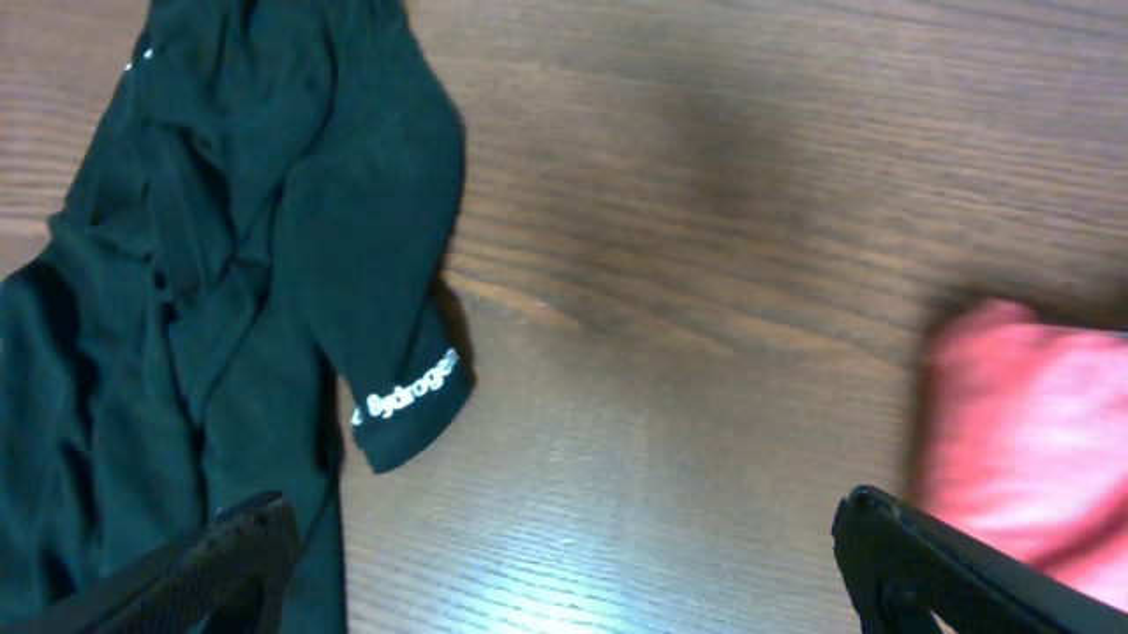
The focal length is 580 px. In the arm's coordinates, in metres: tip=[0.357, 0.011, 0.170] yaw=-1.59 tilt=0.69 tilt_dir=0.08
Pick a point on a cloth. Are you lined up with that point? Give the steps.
Cloth: at (1024, 469)
Spot straight below the gripper: (595, 477)
Offset right in the picture ≈ 0.170 m
Offset up in the picture ≈ 0.006 m
Picture right, in the arm's axes = (cos(yaw), sin(yaw)) = (cos(-1.59), sin(-1.59)) = (-0.019, -1.000)
Picture up, in the arm's axes = (-sin(yaw), cos(yaw)) = (1.000, -0.019)
Move = offset right * picture right + offset up * picture up = 0.170 * (-0.019, -1.000) + 0.006 * (1.000, -0.019) = (0.003, -0.170) m
New position = tip + move = (0.357, 0.011) + (0.003, -0.170) = (0.360, -0.159) m
Length of the move = sqrt(0.003^2 + (-0.170)^2) = 0.170 m
Lined up (within 0.02 m)? 0.170 >= 0.02, so no
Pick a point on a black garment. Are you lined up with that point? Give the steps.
Black garment: at (233, 270)
Spot straight below the gripper: (595, 477)
Offset right in the picture ≈ -0.178 m
Offset up in the picture ≈ 0.097 m
Picture right, in the arm's axes = (cos(yaw), sin(yaw)) = (cos(-1.59), sin(-1.59)) = (-0.019, -1.000)
Picture up, in the arm's axes = (-sin(yaw), cos(yaw)) = (1.000, -0.019)
Move = offset right * picture right + offset up * picture up = -0.178 * (-0.019, -1.000) + 0.097 * (1.000, -0.019) = (0.100, 0.176) m
New position = tip + move = (0.357, 0.011) + (0.100, 0.176) = (0.457, 0.187) m
Length of the move = sqrt(0.100^2 + 0.176^2) = 0.202 m
Lined up (within 0.02 m)? 0.202 >= 0.02, so no
